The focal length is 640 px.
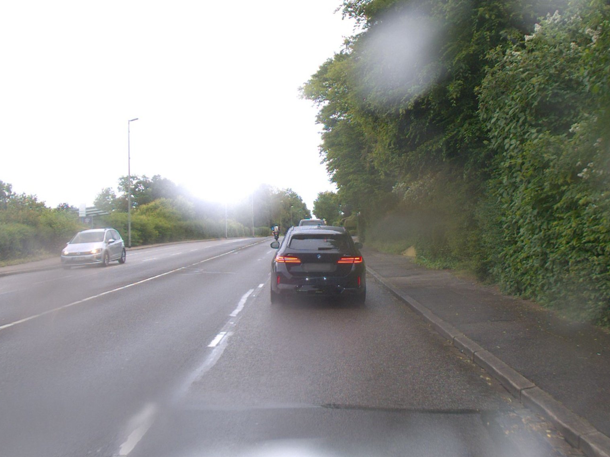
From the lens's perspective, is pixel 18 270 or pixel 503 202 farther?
pixel 18 270

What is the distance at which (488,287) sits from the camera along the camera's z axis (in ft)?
45.5

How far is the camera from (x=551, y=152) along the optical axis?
340 inches

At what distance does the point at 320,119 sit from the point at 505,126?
1115 inches

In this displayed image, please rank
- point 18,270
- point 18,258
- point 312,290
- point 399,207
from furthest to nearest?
point 399,207 > point 18,258 > point 18,270 > point 312,290

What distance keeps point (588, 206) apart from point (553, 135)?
151cm

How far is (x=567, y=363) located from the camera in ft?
21.1

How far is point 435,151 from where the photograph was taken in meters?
13.6

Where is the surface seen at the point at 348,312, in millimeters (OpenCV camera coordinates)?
(790, 1452, 11638)

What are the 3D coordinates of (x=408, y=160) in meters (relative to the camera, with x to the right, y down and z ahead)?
(2.21, -1.38, 13.70)

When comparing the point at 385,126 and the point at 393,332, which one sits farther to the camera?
the point at 385,126

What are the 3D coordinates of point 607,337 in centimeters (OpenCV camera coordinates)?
(362, 125, 762)

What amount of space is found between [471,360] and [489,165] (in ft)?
19.3

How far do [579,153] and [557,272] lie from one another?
217 centimetres

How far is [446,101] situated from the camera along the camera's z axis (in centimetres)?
1300

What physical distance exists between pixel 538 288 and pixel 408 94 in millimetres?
4521

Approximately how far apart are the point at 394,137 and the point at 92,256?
17.3 metres

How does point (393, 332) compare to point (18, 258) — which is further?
point (18, 258)

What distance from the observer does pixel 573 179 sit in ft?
27.6

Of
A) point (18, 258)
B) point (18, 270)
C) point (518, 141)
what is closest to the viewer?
point (518, 141)

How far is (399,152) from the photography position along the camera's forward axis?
49.3ft

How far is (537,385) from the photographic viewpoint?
588 cm

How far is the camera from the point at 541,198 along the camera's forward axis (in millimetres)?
9752
